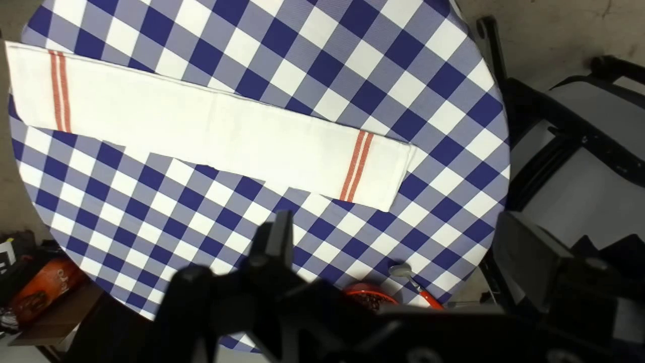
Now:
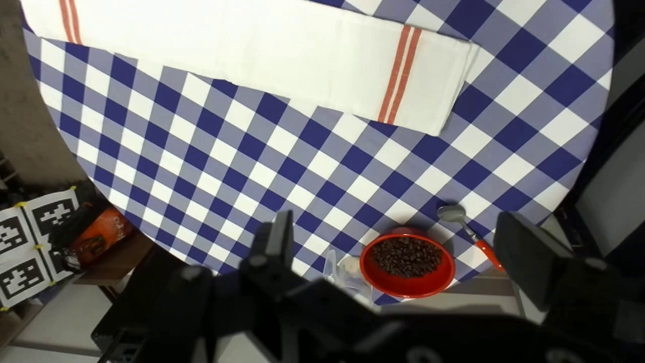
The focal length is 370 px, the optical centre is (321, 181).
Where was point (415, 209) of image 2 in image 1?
[370, 268]
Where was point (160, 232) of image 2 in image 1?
[132, 295]
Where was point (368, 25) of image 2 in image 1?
[332, 129]
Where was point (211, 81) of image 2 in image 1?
[195, 166]
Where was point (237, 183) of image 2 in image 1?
[213, 249]
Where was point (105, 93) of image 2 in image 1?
[88, 173]
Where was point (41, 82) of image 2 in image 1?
[22, 162]
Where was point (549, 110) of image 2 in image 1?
[469, 192]
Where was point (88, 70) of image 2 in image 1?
[74, 154]
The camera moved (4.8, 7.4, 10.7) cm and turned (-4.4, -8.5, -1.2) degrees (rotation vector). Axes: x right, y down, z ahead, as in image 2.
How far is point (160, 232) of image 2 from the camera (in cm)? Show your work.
Match in image 1: (132, 295)
Lens distortion: small
Without the rotation = (132, 295) rotated by (4.4, 8.5, 1.2) degrees = (198, 256)
Shift in x = 198 - 160 = 38 px
Pixels from centre = 198 - 321 = -123 px
Depth = (focal length × move right - pixels from centre × move ahead) / shift = (370 × 4.8 - (-123) × 10.7) / 38 = (1776 - (-1316.1)) / 38 = 3092.1 / 38 = 81.4 cm
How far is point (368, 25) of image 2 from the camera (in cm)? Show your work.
Match in image 1: (332, 129)
Lens distortion: small
Without the rotation = (332, 129) rotated by (4.4, 8.5, 1.2) degrees = (390, 99)
Shift in y = 99 - 25 = 74 px
Pixels from centre = 99 - 181 = -82 px
Depth = (focal length × move down - pixels from centre × move ahead) / shift = (370 × 7.4 - (-82) × 10.7) / 74 = (2738 - (-877.4)) / 74 = 3615.4 / 74 = 48.9 cm
